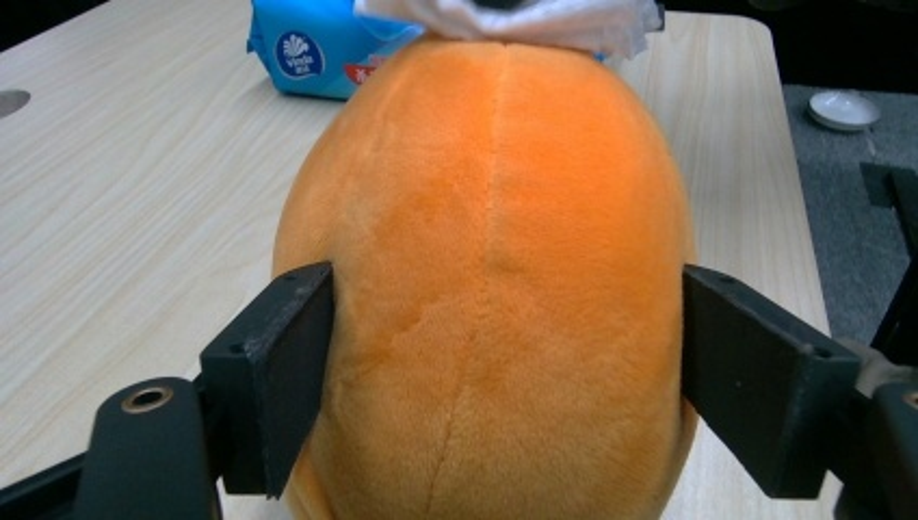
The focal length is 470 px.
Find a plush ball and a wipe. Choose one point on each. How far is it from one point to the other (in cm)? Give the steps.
Plush ball: at (488, 206), depth ~ 7.5 cm
Wipe: at (598, 27), depth ~ 9.2 cm
Difference in the image plane ~ 4.4 cm
Depth difference = 9.2 - 7.5 = 1.7 cm
Distance = sqrt(difference in the image plane**2 + depth difference**2) = sqrt(4.4**2 + 1.7**2) = 4.7 cm
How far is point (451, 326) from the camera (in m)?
0.07
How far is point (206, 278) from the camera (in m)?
0.21
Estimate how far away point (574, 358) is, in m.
0.07
